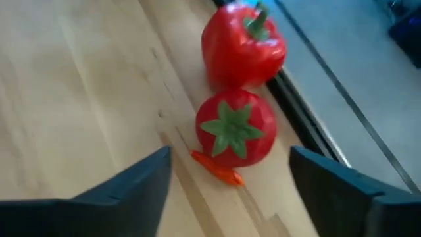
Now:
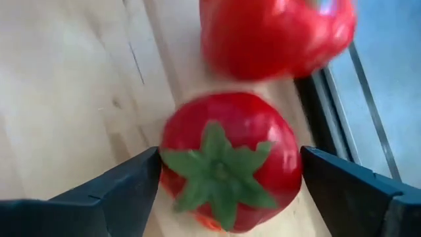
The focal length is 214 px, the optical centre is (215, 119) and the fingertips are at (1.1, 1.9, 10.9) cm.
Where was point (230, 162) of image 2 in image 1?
[235, 121]
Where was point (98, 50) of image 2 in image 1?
[146, 86]
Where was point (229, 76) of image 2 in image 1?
[225, 84]
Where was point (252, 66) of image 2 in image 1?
[235, 76]
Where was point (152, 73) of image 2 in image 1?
[179, 94]
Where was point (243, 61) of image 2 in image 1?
[230, 73]
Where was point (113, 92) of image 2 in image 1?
[157, 108]
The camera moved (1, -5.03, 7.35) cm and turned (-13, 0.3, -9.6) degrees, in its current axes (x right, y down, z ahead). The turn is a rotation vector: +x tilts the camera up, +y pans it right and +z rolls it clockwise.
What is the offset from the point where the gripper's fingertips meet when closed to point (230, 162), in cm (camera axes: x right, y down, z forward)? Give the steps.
Match in image 1: (235, 121)
Lens distortion: small
With the camera's turn undone = (235, 121) rotated by (13, -0.3, 9.6) degrees = (238, 75)
Disparity in y = 75 - 162 = -87 px
Pixels from centre = 75 - 119 = -44 px
Depth = (focal length × move down - pixels from centre × move ahead) / disparity = (214 × (-5.03) - (-44) × 7.35) / (-87) = (-1076.42 - (-323.4)) / (-87) = -753.02 / (-87) = 8.7 cm
Right of the camera = (x - centre x) × depth / focal length = (230 - 215) × 8.7 / 214 = 0.6 cm
Down from the camera = (y - centre y) × depth / focal length = (162 - 119) × 8.7 / 214 = 1.7 cm
From the fingertips = (right, down, depth) - fingertips = (0.6, 1.7, 8.7) - (1.1, 1.9, 10.9) = (-0.5, -0.2, -2.2) cm
Between the fingers? yes
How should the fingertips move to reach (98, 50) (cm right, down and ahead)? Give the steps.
Match in image 1: (146, 86)
Lens distortion: small
With the camera's turn undone = (146, 86) rotated by (13, -0.3, 9.6) degrees = (151, 21)
Disparity in x = 151 - 98 = 53 px
Pixels from centre = 151 - 215 = -64 px
Depth = (focal length × move right - pixels from centre × move ahead) / disparity = (214 × 1 - (-64) × 7.35) / 53 = (214 - (-470.4)) / 53 = 684.4 / 53 = 12.9 cm
Right of the camera = (x - centre x) × depth / focal length = (98 - 215) × 12.9 / 214 = -7.1 cm
Down from the camera = (y - centre y) × depth / focal length = (50 - 119) × 12.9 / 214 = -4.2 cm
From the fingertips = (right, down, depth) - fingertips = (-7.1, -4.2, 12.9) - (1.1, 1.9, 10.9) = (-8.2, -6.1, 2.0) cm
Between the fingers? no
